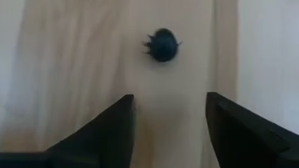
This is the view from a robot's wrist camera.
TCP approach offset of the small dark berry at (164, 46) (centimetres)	1.5
